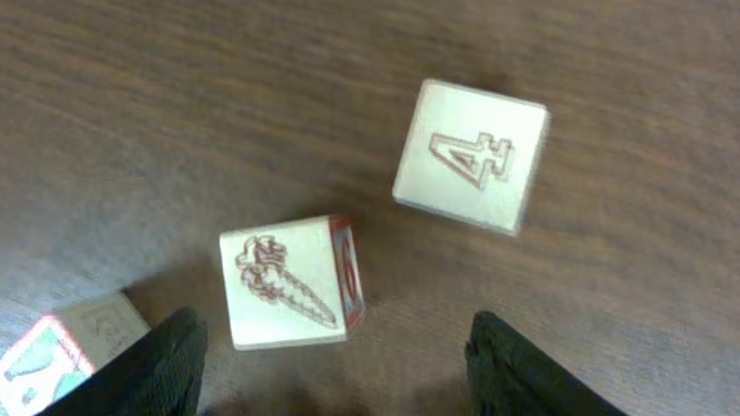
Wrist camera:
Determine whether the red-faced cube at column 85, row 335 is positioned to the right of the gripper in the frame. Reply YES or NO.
NO
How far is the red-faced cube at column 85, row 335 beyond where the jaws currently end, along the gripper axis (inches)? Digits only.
1.3
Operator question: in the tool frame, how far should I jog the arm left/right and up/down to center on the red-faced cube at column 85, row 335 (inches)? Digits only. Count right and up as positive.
-2.8, -1.3
